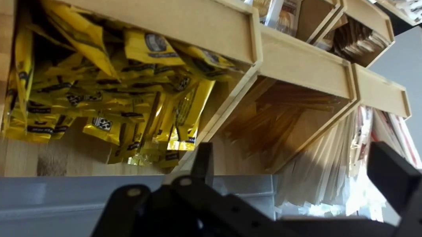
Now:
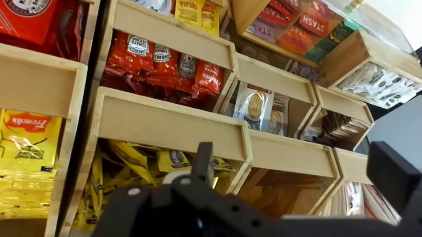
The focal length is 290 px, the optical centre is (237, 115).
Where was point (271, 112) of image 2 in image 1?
[280, 11]
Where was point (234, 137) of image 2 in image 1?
[240, 30]
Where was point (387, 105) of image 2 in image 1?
[416, 20]
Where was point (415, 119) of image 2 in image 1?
[407, 52]
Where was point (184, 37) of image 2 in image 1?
out of view
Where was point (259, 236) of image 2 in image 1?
on the gripper
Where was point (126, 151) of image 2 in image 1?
[68, 20]
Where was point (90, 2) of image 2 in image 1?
out of view
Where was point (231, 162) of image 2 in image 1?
[235, 63]
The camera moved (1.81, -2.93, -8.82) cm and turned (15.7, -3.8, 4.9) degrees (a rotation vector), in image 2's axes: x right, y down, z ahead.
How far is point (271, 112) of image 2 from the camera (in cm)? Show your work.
Match in image 1: (280, 11)
Lens distortion: small
With the camera's turn undone = (280, 11) rotated by (-15.7, 3.8, -4.9) degrees = (292, 90)
Disparity in y = 90 - 112 = -22 px
Pixels from centre = 90 - 115 = -25 px
Depth = (focal length × move down - pixels from centre × move ahead) / disparity = (290 × (-2.93) - (-25) × (-8.82)) / (-22) = (-849.7 - 220.5) / (-22) = -1070.2 / (-22) = 48.6 cm
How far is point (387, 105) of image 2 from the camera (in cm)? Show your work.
Match in image 1: (416, 20)
Lens distortion: small
With the camera's turn undone = (416, 20) rotated by (-15.7, 3.8, -4.9) degrees = (427, 85)
Disparity in x = 427 - 387 = 40 px
Pixels from centre = 427 - 237 = 190 px
Depth = (focal length × move right - pixels from centre × move ahead) / disparity = (290 × 1.81 - 190 × (-8.82)) / 40 = (524.9 - (-1675.8)) / 40 = 2200.7 / 40 = 55.0 cm
